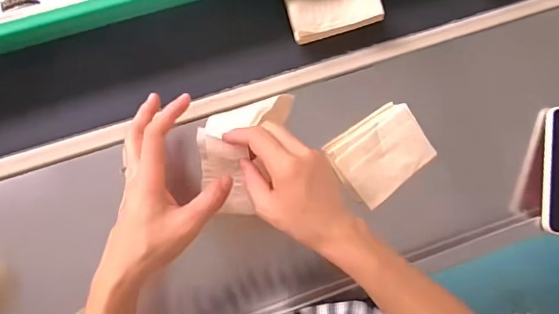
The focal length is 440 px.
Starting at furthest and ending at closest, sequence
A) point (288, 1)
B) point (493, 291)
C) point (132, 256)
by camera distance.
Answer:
point (493, 291), point (288, 1), point (132, 256)

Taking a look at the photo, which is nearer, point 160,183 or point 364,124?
point 160,183

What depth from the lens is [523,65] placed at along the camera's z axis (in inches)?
34.96

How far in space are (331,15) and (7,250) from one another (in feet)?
1.967

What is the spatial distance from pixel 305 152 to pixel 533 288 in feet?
4.925

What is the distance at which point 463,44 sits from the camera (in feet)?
3.314

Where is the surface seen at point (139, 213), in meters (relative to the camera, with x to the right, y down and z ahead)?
(-0.119, 0.047, 0.378)

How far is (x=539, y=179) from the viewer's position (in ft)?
1.758

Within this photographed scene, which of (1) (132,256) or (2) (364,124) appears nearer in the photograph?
(1) (132,256)

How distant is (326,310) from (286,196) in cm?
14.2

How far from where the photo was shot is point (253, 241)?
577 millimetres

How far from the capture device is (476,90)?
102.0 centimetres

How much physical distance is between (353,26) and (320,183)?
0.199 metres

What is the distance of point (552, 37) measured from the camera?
2.652 ft

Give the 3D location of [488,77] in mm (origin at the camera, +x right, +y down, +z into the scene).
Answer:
(478, -182, 984)

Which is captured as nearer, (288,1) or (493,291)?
(288,1)

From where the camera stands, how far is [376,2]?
47.1 centimetres

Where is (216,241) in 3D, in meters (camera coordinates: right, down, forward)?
(-0.082, 0.108, 0.575)

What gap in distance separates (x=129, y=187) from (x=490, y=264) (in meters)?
1.467

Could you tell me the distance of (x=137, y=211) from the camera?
0.379m

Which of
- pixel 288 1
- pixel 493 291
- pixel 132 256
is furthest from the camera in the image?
pixel 493 291

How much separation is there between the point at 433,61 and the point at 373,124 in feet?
2.292

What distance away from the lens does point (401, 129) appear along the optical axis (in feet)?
1.617
